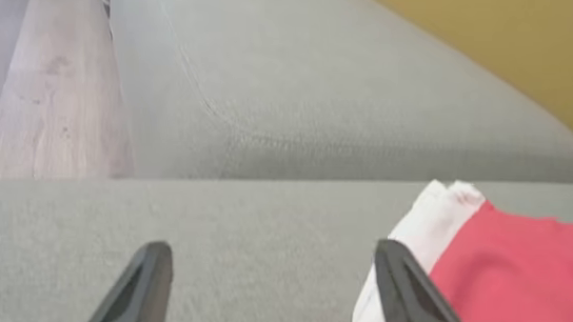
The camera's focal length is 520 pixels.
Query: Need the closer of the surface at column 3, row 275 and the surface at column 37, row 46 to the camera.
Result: the surface at column 3, row 275
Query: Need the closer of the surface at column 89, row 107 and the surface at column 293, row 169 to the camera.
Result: the surface at column 293, row 169
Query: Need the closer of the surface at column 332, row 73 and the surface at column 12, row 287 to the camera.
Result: the surface at column 12, row 287
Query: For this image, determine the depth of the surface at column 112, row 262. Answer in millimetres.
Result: around 243 mm
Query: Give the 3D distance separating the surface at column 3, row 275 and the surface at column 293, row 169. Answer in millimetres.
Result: around 325 mm
